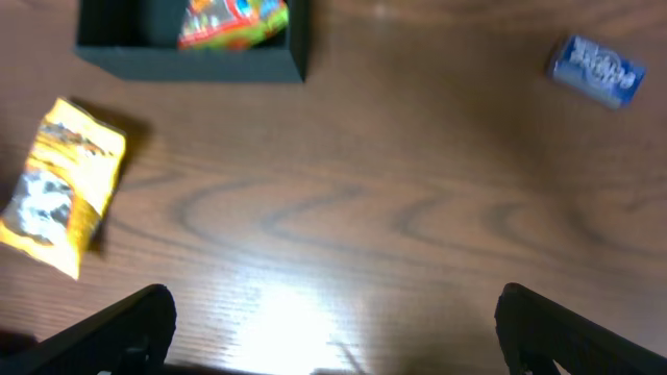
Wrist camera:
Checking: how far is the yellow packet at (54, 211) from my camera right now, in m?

About 0.331 m

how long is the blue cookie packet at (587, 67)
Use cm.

About 8.0 cm

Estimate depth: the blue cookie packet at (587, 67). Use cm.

About 31.8 cm

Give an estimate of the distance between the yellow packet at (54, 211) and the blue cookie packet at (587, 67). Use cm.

About 53.5 cm

